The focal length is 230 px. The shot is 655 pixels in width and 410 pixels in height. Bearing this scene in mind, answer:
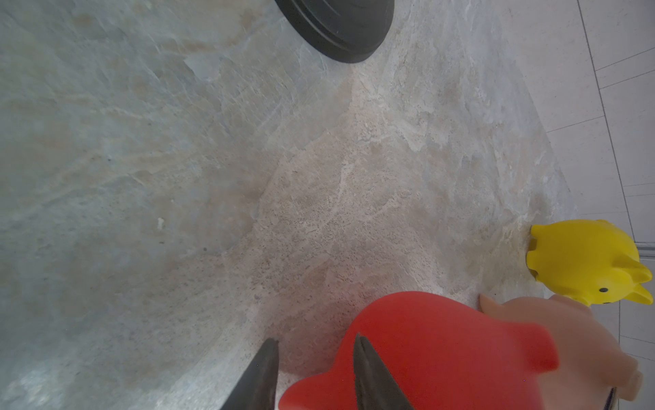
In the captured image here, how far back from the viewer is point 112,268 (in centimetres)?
9.4

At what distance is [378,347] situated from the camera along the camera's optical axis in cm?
11.3

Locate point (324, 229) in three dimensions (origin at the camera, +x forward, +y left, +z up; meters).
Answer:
(0.150, -0.004, -0.009)

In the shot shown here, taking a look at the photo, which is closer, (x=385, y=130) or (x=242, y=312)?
(x=242, y=312)

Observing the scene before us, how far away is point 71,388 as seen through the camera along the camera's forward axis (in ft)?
0.28

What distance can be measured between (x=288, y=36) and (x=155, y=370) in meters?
0.18

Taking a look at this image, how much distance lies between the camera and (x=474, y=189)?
0.27 metres

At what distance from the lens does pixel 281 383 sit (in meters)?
0.13

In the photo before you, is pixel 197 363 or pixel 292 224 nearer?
pixel 197 363

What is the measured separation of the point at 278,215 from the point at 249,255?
0.03m

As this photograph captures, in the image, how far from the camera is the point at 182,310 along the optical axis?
106 millimetres

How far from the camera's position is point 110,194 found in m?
0.09

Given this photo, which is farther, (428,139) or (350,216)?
(428,139)

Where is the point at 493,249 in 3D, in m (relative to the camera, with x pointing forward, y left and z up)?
(0.287, -0.221, -0.041)

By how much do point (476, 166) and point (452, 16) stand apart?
0.16 metres

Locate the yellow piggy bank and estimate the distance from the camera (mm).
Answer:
[581, 263], 307 mm

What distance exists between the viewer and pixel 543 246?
0.34m

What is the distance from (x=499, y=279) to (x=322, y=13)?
0.34m

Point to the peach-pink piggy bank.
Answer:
(584, 337)
